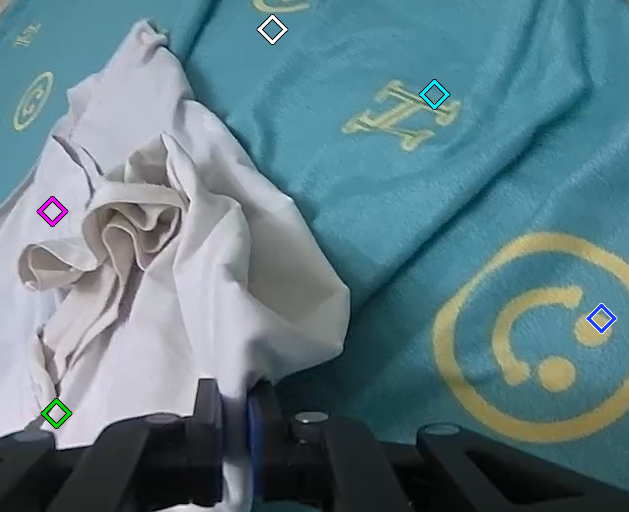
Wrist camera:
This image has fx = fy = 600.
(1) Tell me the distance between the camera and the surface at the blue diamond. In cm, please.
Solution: 18.0
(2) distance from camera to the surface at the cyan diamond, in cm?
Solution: 26.8
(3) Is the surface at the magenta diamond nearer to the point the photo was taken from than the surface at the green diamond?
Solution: no
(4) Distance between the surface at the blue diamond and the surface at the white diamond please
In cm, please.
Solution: 28.8
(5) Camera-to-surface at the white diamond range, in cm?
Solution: 37.9
